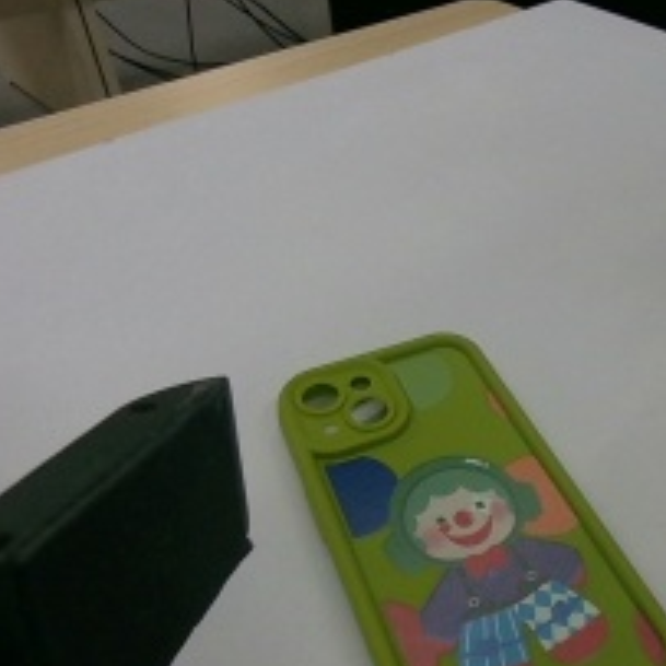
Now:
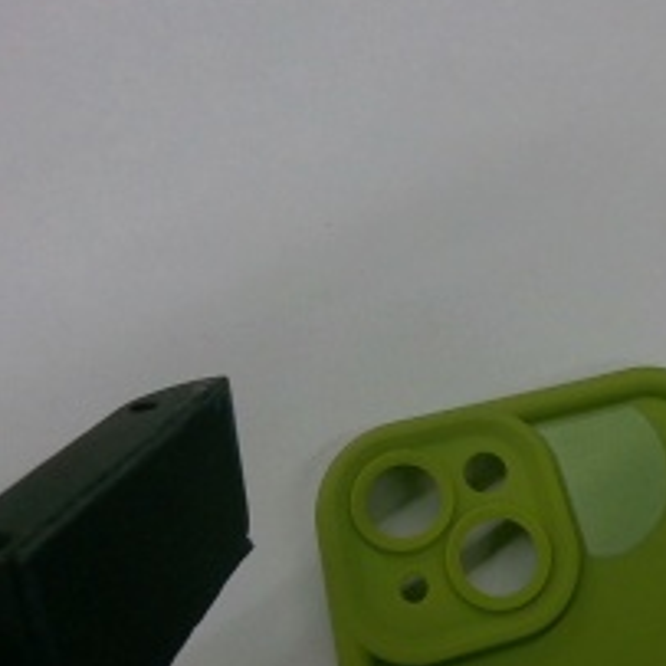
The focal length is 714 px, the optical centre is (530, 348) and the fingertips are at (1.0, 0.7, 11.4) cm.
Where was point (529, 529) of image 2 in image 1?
[384, 400]
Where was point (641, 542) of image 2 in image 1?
[440, 401]
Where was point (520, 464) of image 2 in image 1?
[378, 379]
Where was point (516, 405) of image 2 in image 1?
[375, 354]
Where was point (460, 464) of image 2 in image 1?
[348, 381]
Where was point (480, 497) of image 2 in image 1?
[359, 392]
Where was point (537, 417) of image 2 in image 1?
[386, 360]
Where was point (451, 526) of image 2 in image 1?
[344, 402]
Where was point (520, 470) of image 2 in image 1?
[378, 381]
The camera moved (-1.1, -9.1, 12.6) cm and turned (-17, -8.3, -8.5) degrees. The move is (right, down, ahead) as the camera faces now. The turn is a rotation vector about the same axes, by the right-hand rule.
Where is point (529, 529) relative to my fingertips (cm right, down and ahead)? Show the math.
Match in image 1: (384, 400)
Lens distortion: small
With the camera's turn undone = (384, 400) rotated by (17, 8.3, 8.5) degrees = (497, 172)
Disparity in y = 172 - 529 = -357 px
Pixels from centre = 172 - 348 = -176 px
Depth = (focal length · move down - pixels from centre · move ahead) / disparity = (714 · (-9.1) - (-176) · 12.6) / (-357) = (-6497.4 - (-2217.6)) / (-357) = -4279.8 / (-357) = 12.0 cm
Right of the camera = (x - centre x) · depth / focal length = (529 - 530) · 12.0 / 714 = 0.0 cm
Down from the camera = (y - centre y) · depth / focal length = (529 - 348) · 12.0 / 714 = 3.0 cm
Offset = (right, down, depth) - fingertips = (0.0, 3.0, 12.0) - (1.0, 0.7, 11.4) = (-1.0, 2.3, 0.6) cm
Would closing now pinch that exact spot? no
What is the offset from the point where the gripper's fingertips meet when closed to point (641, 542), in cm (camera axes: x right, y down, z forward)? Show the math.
Match in image 1: (440, 401)
Lens distortion: small
With the camera's turn undone = (440, 401) rotated by (17, 8.3, 8.5) degrees = (552, 181)
Disparity in y = 181 - 542 = -361 px
Pixels from centre = 181 - 348 = -167 px
Depth = (focal length · move down - pixels from centre · move ahead) / disparity = (714 · (-9.1) - (-167) · 12.6) / (-361) = (-6497.4 - (-2104.2)) / (-361) = -4393.2 / (-361) = 12.2 cm
Right of the camera = (x - centre x) · depth / focal length = (641 - 530) · 12.2 / 714 = 1.9 cm
Down from the camera = (y - centre y) · depth / focal length = (542 - 348) · 12.2 / 714 = 3.3 cm
Offset = (right, down, depth) - fingertips = (1.9, 3.3, 12.2) - (1.0, 0.7, 11.4) = (0.9, 2.6, 0.8) cm
Would closing now pinch that exact spot? no
